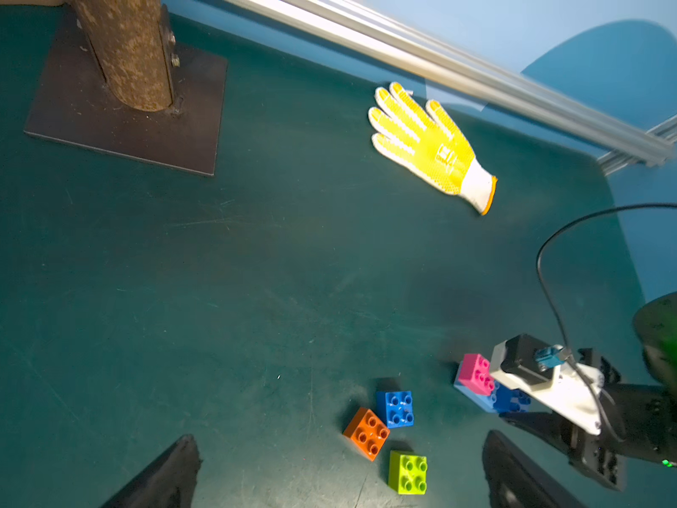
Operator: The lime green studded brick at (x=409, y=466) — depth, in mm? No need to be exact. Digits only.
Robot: 275
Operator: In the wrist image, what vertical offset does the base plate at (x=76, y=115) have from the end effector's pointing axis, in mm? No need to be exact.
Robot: 88 up
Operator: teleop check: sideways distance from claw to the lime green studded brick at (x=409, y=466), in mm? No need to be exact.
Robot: 66 to the right
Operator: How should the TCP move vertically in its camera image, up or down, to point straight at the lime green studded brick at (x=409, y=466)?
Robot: down
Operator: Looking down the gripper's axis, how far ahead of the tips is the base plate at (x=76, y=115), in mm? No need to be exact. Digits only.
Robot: 220
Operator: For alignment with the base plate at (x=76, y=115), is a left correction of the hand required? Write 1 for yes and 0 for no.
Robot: 1
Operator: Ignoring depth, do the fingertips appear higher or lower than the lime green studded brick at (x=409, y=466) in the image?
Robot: higher
